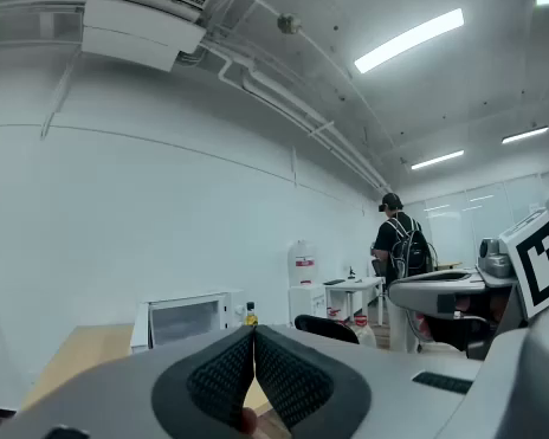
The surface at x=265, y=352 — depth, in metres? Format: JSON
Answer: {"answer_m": 0.081}
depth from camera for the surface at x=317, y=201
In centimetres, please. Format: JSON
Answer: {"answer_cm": 273.1}
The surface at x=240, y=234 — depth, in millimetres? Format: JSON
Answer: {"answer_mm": 1614}
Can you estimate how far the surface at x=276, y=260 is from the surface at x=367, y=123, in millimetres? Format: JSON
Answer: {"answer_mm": 3693}
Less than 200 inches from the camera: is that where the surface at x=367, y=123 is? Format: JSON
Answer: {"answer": true}
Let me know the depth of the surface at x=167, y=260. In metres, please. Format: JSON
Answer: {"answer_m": 1.106}
